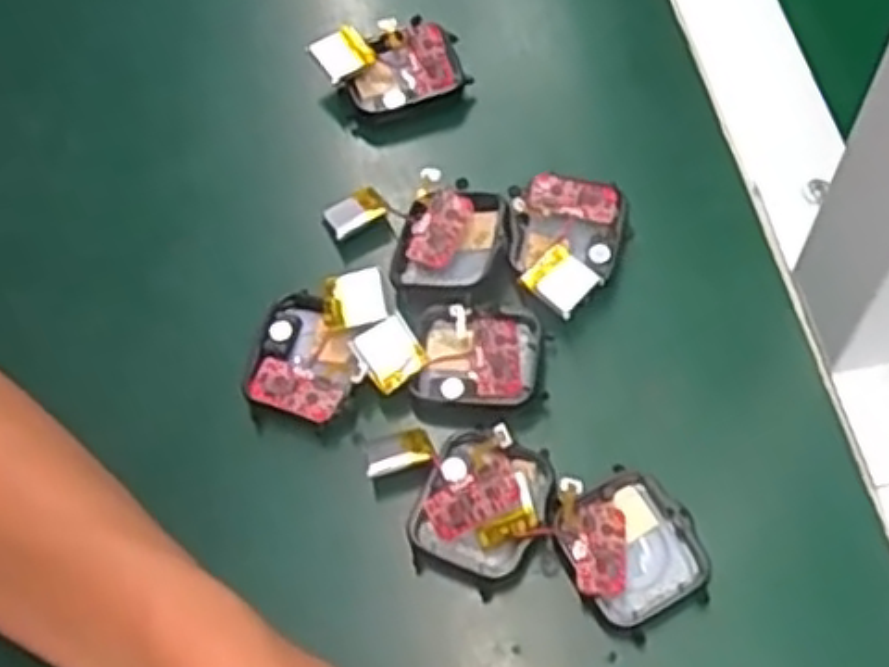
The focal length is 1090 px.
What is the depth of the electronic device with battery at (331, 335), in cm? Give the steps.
Edge pixels: (243, 395), (402, 315)
Real size ~ 5.9 cm
Size in the image = sqrt((402 - 243)**2 + (395 - 315)**2) = 178 px
Depth = focal length * real size / size in the image = 1090 * 5.9 / 178 = 36.1 cm
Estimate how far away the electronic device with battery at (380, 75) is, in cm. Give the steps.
Edge pixels: (333, 85), (458, 38)
Real size ~ 5.1 cm
Size in the image = sqrt((458 - 333)**2 + (85 - 38)**2) = 134 px
Depth = focal length * real size / size in the image = 1090 * 5.1 / 134 = 41.5 cm
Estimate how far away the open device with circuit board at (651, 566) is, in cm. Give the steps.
Edge pixels: (616, 466), (703, 604)
Real size ~ 5.0 cm
Size in the image = sqrt((703 - 616)**2 + (604 - 466)**2) = 163 px
Depth = focal length * real size / size in the image = 1090 * 5.0 / 163 = 33.4 cm
